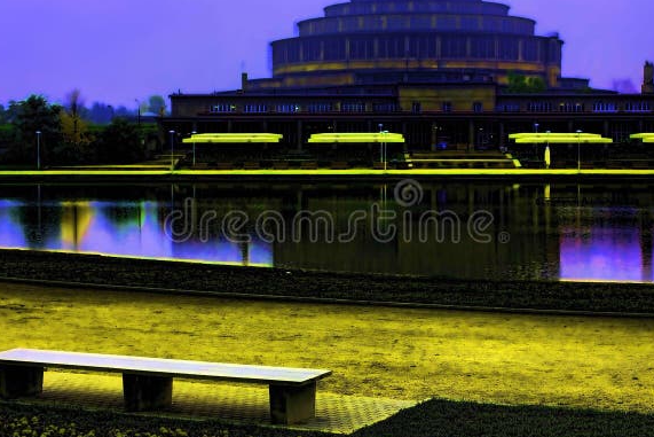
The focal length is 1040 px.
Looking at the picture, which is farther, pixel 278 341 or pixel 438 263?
pixel 438 263

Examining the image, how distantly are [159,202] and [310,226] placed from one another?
20698 millimetres

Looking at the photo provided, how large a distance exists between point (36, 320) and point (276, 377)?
30.4 feet

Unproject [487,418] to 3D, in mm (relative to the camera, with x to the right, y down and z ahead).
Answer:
(1899, 2360, 12346)

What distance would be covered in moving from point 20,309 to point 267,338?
624 centimetres

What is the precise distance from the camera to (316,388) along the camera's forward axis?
14.7 metres

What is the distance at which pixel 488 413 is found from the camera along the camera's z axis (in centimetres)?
1259

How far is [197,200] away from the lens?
67636mm

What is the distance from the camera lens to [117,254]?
3762cm

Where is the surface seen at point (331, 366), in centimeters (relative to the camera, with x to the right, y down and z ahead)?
(7, 228, 1613)

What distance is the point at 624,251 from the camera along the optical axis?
126 ft

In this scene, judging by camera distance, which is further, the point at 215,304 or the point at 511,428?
the point at 215,304

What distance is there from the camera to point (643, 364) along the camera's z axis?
16.4 m

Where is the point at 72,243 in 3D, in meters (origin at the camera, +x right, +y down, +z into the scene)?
(-10.09, 1.00, 41.48)

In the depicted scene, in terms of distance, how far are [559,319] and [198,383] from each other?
8.74 meters

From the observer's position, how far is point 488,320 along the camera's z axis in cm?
2055

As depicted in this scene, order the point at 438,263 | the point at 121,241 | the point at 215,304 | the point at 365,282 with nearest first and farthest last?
the point at 215,304 < the point at 365,282 < the point at 438,263 < the point at 121,241

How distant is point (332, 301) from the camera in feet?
75.2

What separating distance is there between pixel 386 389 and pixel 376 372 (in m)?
1.14

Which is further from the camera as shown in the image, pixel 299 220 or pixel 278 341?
pixel 299 220

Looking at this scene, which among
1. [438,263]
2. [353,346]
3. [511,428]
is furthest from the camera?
[438,263]

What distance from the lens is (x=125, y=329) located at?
19350 mm

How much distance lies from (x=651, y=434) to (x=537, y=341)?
21.7ft
